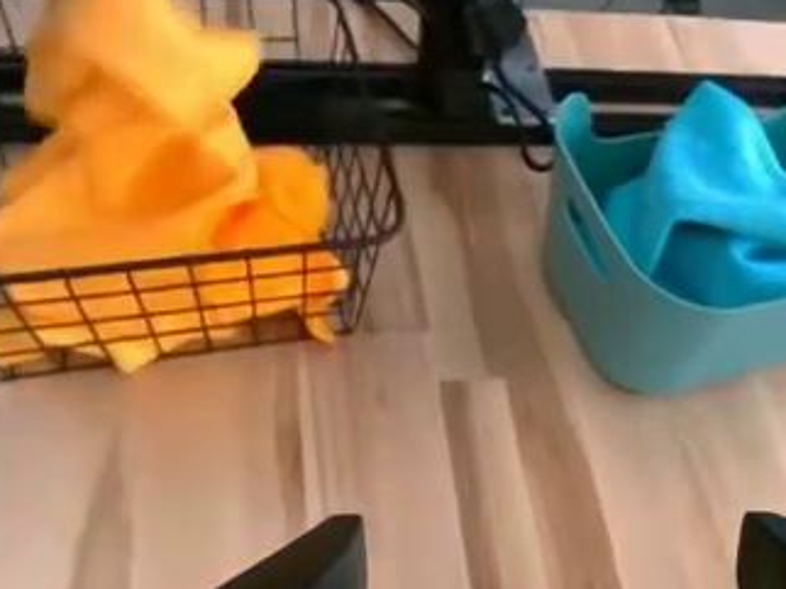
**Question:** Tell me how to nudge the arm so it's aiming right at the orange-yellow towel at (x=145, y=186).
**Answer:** Left: 8.2 in, up: 0.7 in.

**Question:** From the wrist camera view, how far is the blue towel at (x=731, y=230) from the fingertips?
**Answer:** 15.6 in.

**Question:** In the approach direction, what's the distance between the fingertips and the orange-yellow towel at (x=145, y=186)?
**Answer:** 14.9 in.

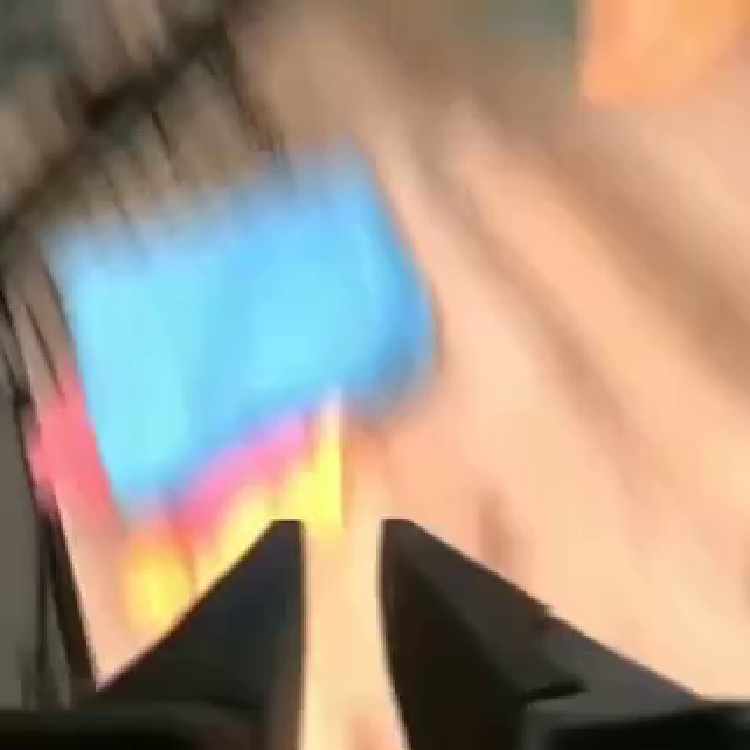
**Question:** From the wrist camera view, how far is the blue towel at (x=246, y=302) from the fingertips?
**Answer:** 12.2 in.

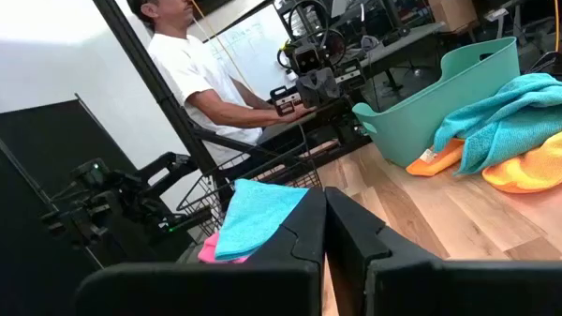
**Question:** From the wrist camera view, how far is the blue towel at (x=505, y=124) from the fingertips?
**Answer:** 16.3 in.

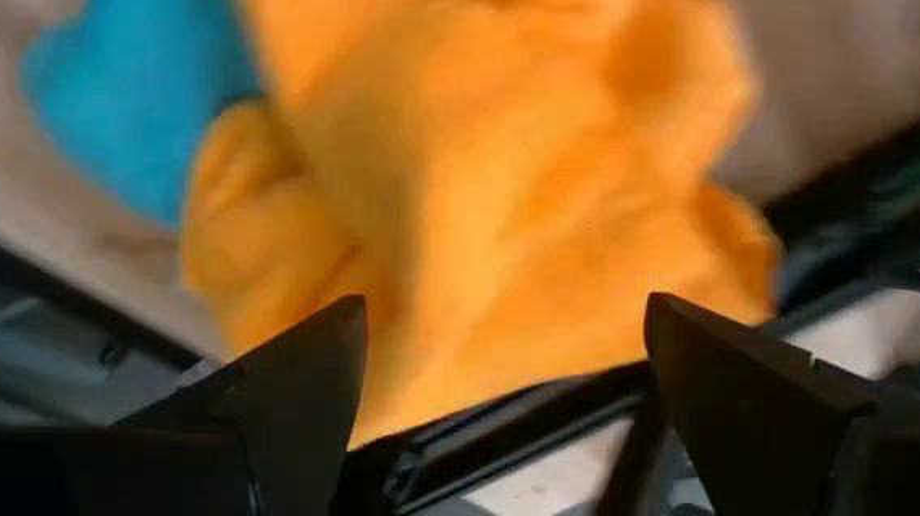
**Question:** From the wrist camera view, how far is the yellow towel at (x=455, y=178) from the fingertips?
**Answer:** 1.9 in.

